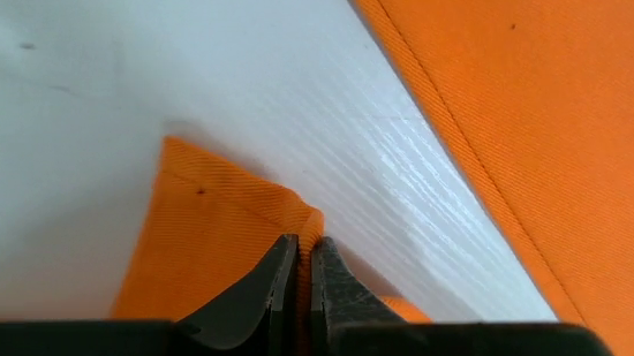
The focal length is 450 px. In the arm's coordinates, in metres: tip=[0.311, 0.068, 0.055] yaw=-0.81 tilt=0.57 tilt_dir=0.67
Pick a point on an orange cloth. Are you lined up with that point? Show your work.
Orange cloth: pixel (533, 30)
Where the gripper would land: (303, 220)
Offset right in the picture ≈ 0.087 m
Offset up in the picture ≈ 0.068 m
Picture right, in the arm's axes = (cos(yaw), sin(yaw)) = (cos(-0.81), sin(-0.81)) = (0.689, -0.724)
Picture up, in the arm's axes = (-sin(yaw), cos(yaw)) = (0.724, 0.689)
Move = offset right × picture right + offset up × picture up = 0.087 × (0.689, -0.724) + 0.068 × (0.724, 0.689) = (0.109, -0.016) m
New position = tip + move = (0.311, 0.068) + (0.109, -0.016) = (0.420, 0.052) m
Length of the move = √(0.109² + (-0.016)²) = 0.110 m
Lined up (within 0.02 m)? 0.110 ≥ 0.02, so no
